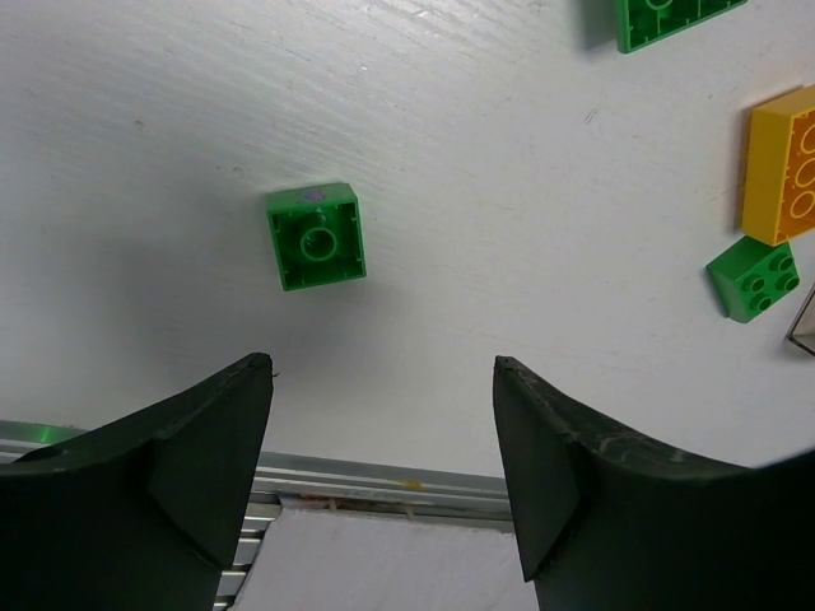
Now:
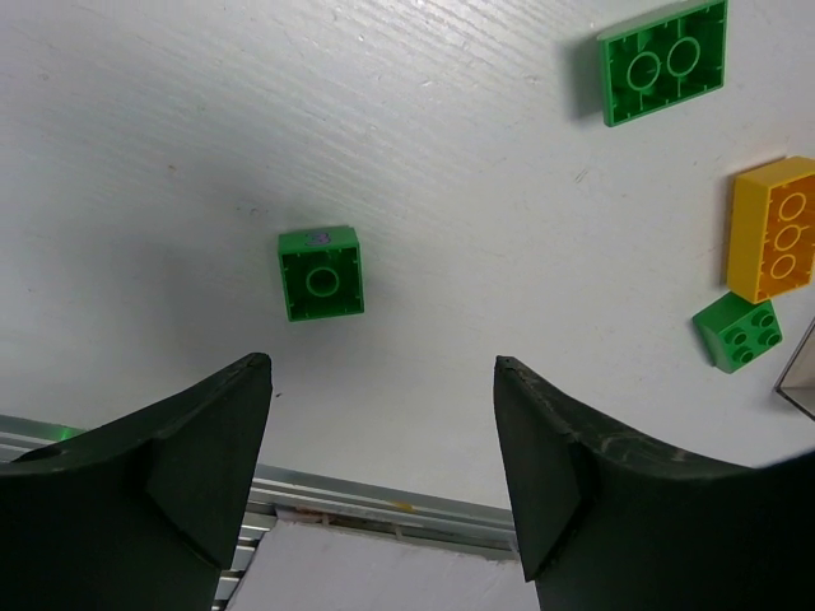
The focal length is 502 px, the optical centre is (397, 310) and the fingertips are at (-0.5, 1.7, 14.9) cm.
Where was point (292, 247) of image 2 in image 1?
[283, 206]
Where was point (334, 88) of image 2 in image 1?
[318, 22]
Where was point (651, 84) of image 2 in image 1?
[668, 4]
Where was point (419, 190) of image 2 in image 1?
[418, 138]
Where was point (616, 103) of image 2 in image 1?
[632, 26]
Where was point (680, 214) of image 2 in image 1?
[694, 154]
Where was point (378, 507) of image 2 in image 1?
[387, 487]
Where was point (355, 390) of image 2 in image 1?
[359, 363]
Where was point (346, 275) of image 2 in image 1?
[344, 235]
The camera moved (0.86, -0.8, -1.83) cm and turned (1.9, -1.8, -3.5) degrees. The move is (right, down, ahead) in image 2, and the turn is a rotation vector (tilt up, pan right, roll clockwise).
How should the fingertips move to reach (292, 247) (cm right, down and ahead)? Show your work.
Same point in image 1: (283, 206)
Lens distortion: small
Corrected for the turn = (283, 206) rotated by (-1.9, 1.8, 3.5) degrees = (306, 218)
Parallax in y = 218 − 247 = -29 px
Pixels from centre = 218 − 310 = -92 px
Depth = (focal length × move down − pixels from centre × move ahead) ÷ parallax = (502 × (-0.8) − (-92) × (-1.83)) ÷ (-29) = (-401.6 − 168.36) ÷ (-29) = -569.96 ÷ (-29) = 19.7 cm
Right of the camera = (x − centre x) × depth ÷ focal length = (292 − 397) × 19.7 ÷ 502 = -4.1 cm
Down from the camera = (y − centre y) × depth ÷ focal length = (247 − 310) × 19.7 ÷ 502 = -2.5 cm
Offset = (right, down, depth) − fingertips = (-4.1, -2.5, 19.7) − (-0.5, 1.7, 14.9) = (-3.6, -4.2, 4.8) cm
Between the fingers? no
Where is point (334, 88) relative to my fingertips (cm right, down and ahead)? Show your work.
Same point in image 1: (318, 22)
Lens distortion: small
Corrected for the turn = (318, 22) rotated by (-1.9, 1.8, 3.5) degrees = (352, 41)
Parallax in y = 41 − 88 = -47 px
Pixels from centre = 41 − 310 = -269 px
Depth = (focal length × move down − pixels from centre × move ahead) ÷ parallax = (502 × (-0.8) − (-269) × (-1.83)) ÷ (-47) = (-401.6 − 492.27) ÷ (-47) = -893.87 ÷ (-47) = 19.0 cm
Right of the camera = (x − centre x) × depth ÷ focal length = (334 − 397) × 19.0 ÷ 502 = -2.4 cm
Down from the camera = (y − centre y) × depth ÷ focal length = (88 − 310) × 19.0 ÷ 502 = -8.4 cm
Offset = (right, down, depth) − fingertips = (-2.4, -8.4, 19.0) − (-0.5, 1.7, 14.9) = (-1.9, -10.1, 4.1) cm
Between the fingers? no
